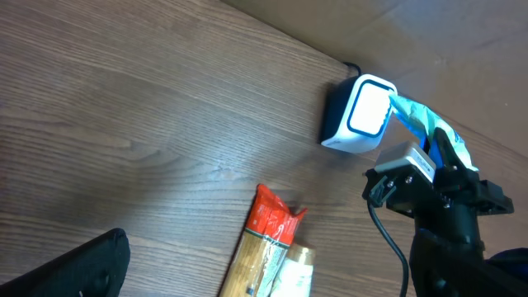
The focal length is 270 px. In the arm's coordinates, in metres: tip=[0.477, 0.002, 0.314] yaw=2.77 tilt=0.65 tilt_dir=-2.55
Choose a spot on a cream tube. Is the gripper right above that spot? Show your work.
Cream tube: pixel (292, 285)
Spot straight below the gripper: (176, 185)
Error right in the picture: about 0.166 m
Error up in the picture: about -0.150 m
Picture right, in the arm's axes = (cos(yaw), sin(yaw)) = (cos(2.77), sin(2.77)) = (-0.932, 0.363)
Picture up, in the arm's axes = (-sin(yaw), cos(yaw)) = (-0.363, -0.932)
Move = error right * picture right + error up * picture up = 0.166 * (-0.932, 0.363) + (-0.150) * (-0.363, -0.932) = (-0.100, 0.200) m
New position = tip + move = (0.477, 0.002) + (-0.100, 0.200) = (0.377, 0.202) m
Length of the move = sqrt((-0.100)^2 + 0.200^2) = 0.224 m
Lined up (within 0.02 m)? 0.224 >= 0.02, so no
